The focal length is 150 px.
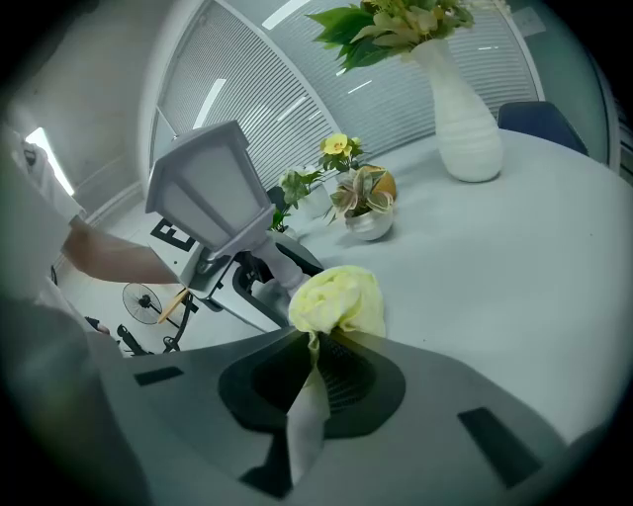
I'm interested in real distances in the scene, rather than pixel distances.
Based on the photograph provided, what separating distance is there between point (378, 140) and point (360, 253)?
0.713 m

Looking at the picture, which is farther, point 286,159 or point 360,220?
point 286,159

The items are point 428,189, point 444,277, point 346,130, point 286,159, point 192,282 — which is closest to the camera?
point 444,277

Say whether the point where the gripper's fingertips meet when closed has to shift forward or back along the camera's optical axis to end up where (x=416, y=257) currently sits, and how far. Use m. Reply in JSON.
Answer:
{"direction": "forward", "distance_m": 0.027}

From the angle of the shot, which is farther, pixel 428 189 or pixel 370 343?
pixel 428 189

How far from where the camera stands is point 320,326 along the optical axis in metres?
0.096

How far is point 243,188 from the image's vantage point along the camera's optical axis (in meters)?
0.074

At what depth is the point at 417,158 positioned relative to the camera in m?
0.337

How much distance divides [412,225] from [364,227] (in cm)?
6.6

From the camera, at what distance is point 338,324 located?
3.82 inches

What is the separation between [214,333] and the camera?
23.8 cm

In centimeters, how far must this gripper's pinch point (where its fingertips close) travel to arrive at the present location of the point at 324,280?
3.5

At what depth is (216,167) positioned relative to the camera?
61 millimetres

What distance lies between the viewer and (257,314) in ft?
0.431

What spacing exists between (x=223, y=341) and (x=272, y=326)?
0.520 ft

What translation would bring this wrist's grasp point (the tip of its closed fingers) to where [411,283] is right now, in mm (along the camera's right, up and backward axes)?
(93, 25, -11)

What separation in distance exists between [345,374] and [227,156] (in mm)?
138

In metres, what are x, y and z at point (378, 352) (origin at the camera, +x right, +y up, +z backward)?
(0.032, -0.050, -0.063)

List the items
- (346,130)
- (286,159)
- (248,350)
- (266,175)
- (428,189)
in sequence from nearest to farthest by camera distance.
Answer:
(248,350) → (428,189) → (346,130) → (286,159) → (266,175)

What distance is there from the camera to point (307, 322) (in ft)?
0.321

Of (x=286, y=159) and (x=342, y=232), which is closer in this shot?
(x=342, y=232)

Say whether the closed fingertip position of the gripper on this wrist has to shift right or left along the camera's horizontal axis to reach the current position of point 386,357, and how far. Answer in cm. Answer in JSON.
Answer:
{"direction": "right", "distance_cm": 4.1}

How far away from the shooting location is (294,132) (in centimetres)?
67.9

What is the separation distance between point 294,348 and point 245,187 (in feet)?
0.329

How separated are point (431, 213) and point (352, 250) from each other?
0.385ft

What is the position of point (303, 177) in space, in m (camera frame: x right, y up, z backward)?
(-0.029, 0.183, -0.342)

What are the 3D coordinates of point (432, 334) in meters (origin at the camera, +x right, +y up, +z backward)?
(0.081, -0.057, -0.079)
